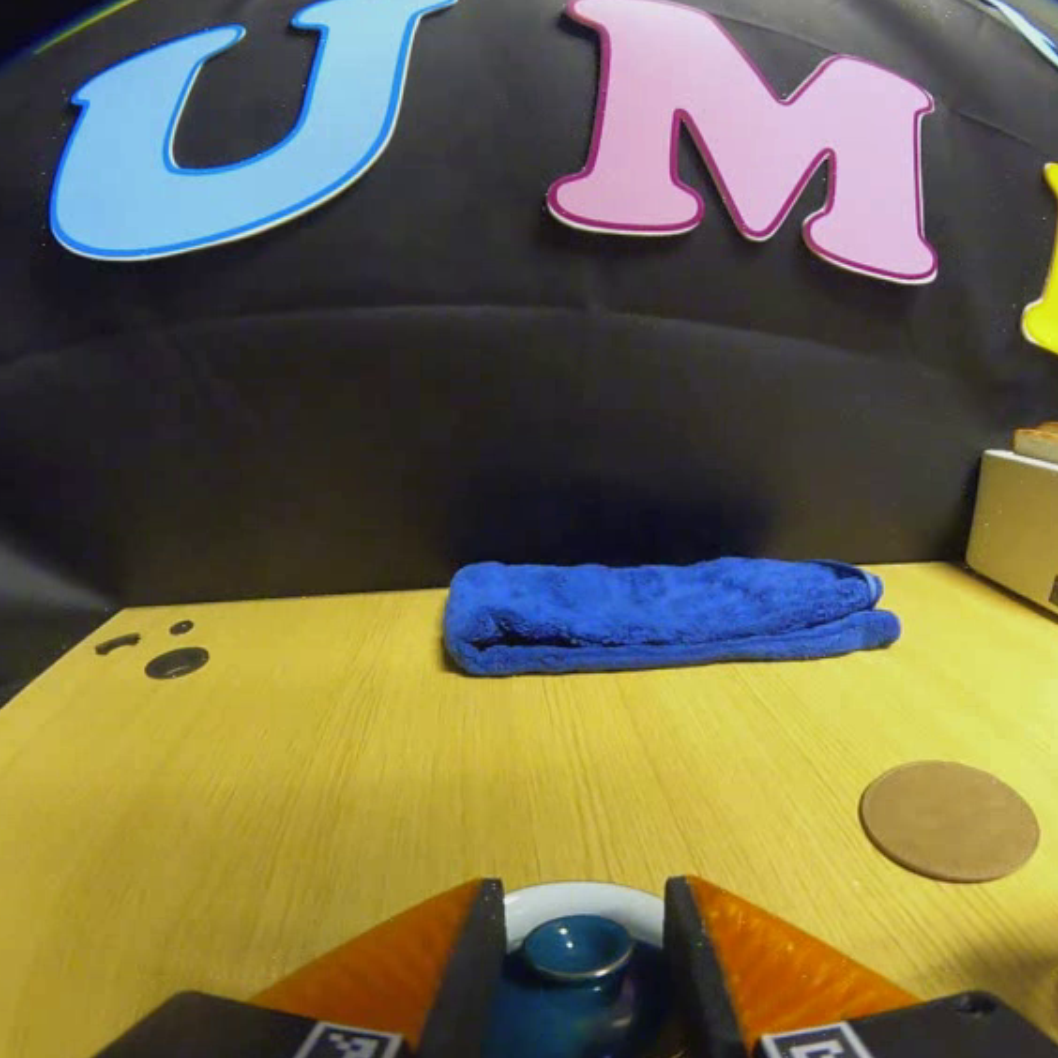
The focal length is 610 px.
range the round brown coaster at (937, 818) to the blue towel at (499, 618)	32.9cm
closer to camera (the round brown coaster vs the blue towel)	The round brown coaster
